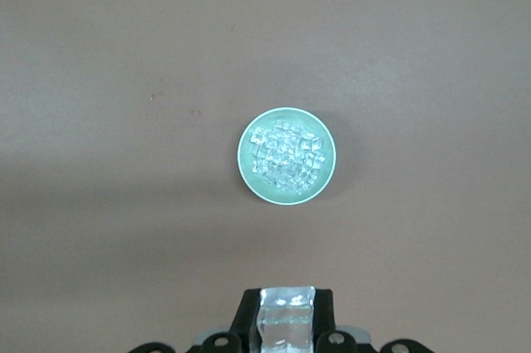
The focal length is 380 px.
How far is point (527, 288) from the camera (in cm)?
60.8
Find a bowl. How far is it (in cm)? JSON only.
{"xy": [285, 126], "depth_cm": 53.3}
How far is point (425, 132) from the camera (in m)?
0.567
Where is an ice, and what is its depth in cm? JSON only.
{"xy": [285, 316], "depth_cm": 13.8}
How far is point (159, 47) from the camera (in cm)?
53.8
